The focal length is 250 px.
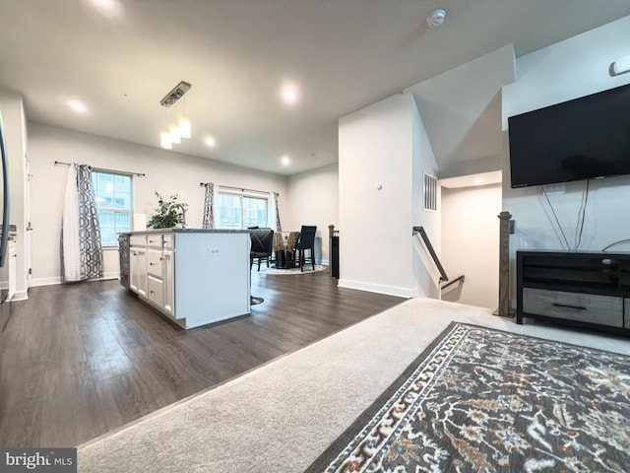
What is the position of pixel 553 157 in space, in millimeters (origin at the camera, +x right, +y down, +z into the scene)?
(2298, -763, 2430)

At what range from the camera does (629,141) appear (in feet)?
6.89

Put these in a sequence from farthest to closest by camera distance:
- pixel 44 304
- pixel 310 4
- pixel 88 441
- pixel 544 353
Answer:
pixel 44 304
pixel 310 4
pixel 544 353
pixel 88 441

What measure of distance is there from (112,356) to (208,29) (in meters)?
2.85

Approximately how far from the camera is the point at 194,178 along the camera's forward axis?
245 inches

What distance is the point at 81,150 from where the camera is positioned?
4758mm

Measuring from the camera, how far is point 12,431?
3.53 ft

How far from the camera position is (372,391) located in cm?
135

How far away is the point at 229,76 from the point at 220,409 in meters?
3.38

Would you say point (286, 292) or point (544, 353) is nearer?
point (544, 353)

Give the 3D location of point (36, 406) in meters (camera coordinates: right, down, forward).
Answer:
(-1.37, 0.83, 1.24)

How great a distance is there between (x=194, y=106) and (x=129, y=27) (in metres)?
1.50

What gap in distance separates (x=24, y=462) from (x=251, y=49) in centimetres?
327

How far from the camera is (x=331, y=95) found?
3.49 meters

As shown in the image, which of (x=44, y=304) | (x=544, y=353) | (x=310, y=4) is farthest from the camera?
(x=44, y=304)

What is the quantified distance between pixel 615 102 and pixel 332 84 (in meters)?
2.71

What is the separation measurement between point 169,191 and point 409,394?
20.2 ft

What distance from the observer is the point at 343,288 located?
4.00 m

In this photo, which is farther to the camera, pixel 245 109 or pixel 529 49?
pixel 245 109

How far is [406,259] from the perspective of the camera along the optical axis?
11.2 ft

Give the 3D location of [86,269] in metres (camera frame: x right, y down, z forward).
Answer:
(-4.21, 0.61, 4.64)

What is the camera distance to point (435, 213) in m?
4.18

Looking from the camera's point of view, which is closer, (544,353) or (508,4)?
(544,353)
